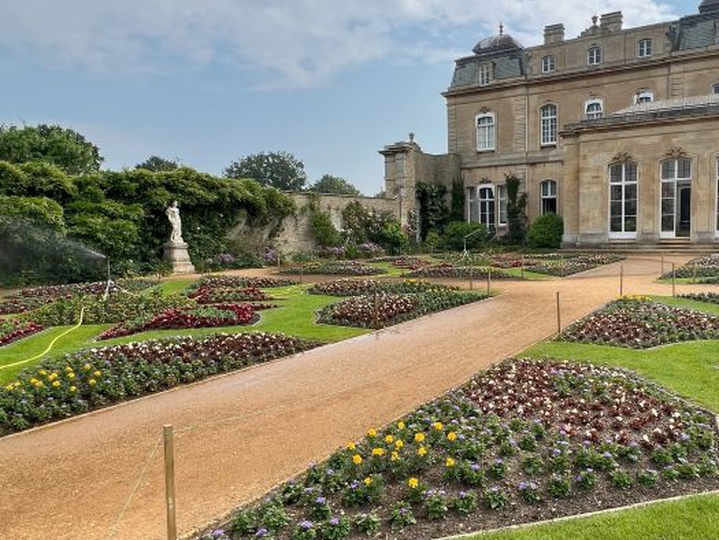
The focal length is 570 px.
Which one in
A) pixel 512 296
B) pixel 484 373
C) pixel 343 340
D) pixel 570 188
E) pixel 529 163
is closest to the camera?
pixel 484 373

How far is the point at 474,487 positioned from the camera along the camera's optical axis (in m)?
4.52

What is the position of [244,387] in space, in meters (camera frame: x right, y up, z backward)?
(-1.51, -1.61, -8.07)

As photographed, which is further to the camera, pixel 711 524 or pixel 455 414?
pixel 455 414

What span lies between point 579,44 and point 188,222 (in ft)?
93.2

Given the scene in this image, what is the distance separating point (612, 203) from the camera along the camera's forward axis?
96.2ft

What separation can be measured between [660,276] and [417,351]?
12310 millimetres

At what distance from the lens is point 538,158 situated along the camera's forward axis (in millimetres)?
36960

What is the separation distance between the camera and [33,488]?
537 cm

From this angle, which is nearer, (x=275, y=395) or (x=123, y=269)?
(x=275, y=395)

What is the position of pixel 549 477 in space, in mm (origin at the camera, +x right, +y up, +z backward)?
(1603, -1732, -4525)

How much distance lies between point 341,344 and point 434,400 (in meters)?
3.91

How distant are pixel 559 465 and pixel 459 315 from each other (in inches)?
305

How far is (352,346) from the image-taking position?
10.1 m

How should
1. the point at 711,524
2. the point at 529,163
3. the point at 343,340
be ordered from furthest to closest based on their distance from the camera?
the point at 529,163, the point at 343,340, the point at 711,524

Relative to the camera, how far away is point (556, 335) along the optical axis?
9.74 meters

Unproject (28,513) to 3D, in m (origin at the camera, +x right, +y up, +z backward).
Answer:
(-2.58, -1.94, -4.91)

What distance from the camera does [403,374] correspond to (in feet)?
26.3

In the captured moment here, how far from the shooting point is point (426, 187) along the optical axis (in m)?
38.1

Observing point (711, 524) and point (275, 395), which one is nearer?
point (711, 524)

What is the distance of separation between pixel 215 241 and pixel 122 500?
73.0ft

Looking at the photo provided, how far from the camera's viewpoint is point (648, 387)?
6367 mm

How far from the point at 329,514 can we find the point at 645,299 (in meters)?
10.5
